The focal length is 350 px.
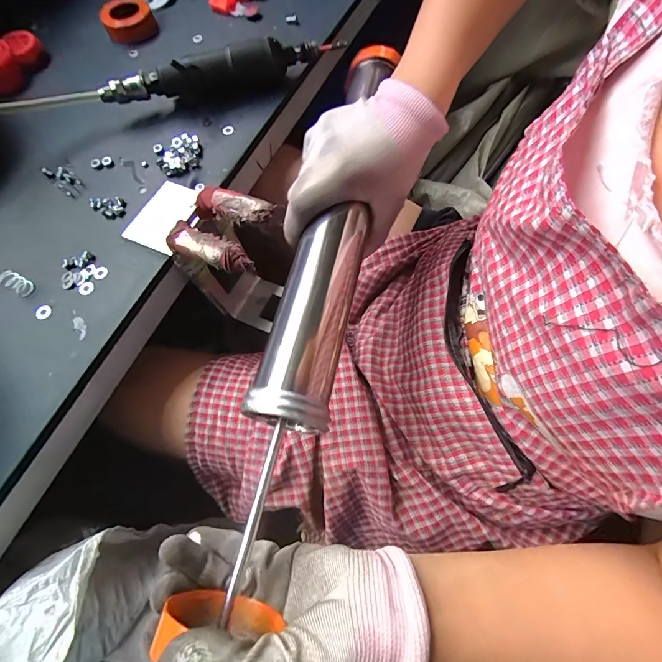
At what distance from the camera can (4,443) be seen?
0.267m

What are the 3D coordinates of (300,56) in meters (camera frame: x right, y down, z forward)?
(-0.035, -0.311, 0.396)

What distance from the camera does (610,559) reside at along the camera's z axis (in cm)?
23.5

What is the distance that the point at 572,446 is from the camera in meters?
0.199

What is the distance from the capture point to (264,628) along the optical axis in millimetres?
198

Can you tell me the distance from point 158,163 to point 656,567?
52.4 cm

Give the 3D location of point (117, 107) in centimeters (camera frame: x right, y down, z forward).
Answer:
(-23.7, -24.8, 38.9)

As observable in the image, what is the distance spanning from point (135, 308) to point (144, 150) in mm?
188

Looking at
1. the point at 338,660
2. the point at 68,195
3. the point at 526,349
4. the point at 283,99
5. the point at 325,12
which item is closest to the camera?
the point at 338,660

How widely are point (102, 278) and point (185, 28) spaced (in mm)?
371

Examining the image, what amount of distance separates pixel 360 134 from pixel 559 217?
0.159 metres

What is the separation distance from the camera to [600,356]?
0.156 meters

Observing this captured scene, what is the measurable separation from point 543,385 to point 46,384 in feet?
1.181

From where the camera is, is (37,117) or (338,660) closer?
(338,660)

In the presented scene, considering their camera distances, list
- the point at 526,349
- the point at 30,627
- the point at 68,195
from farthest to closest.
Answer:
the point at 68,195, the point at 30,627, the point at 526,349

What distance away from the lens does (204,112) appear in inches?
15.24

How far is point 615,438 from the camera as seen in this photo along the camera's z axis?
6.66 inches

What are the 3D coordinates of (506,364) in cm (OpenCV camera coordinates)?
(11.5, 2.2, 23.0)

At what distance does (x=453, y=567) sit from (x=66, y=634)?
10.42 inches

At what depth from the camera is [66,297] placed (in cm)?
31.5

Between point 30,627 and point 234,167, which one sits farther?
point 234,167

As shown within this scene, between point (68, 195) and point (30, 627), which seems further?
point (68, 195)

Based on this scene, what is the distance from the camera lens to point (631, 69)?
163mm
